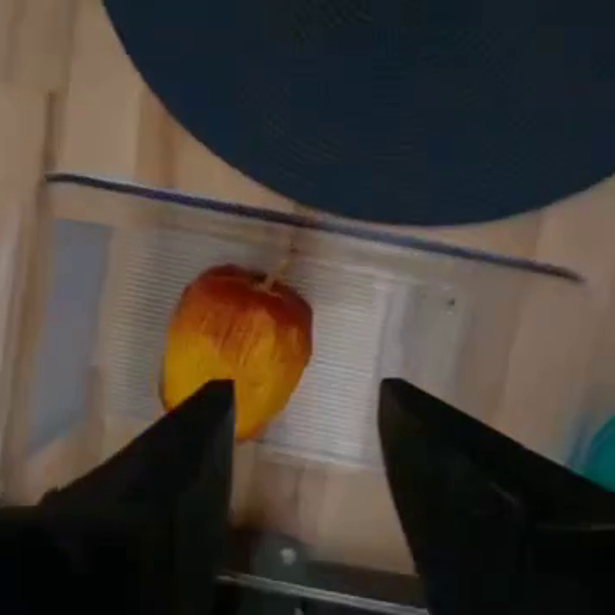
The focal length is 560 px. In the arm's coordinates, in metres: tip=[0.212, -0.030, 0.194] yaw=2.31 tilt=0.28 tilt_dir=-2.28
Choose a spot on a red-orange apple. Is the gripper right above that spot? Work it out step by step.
Red-orange apple: at (238, 344)
Spot straight below the gripper: (301, 328)
Gap right in the image: about -0.029 m
Gap up in the image: about -0.006 m
Image right, in the arm's axes = (cos(yaw), sin(yaw)) = (cos(2.31), sin(2.31)) = (-0.674, 0.739)
Image up, in the arm's axes = (-sin(yaw), cos(yaw)) = (-0.739, -0.674)
Move = gap right * image right + gap up * image up = -0.029 * (-0.674, 0.739) + (-0.006) * (-0.739, -0.674) = (0.024, -0.017) m
Goal = tip + move = (0.212, -0.030) + (0.024, -0.017) = (0.236, -0.047) m
Distance to move = sqrt(0.024^2 + (-0.017)^2) = 0.029 m
Lined up (within 0.02 m)? 0.029 >= 0.02, so no
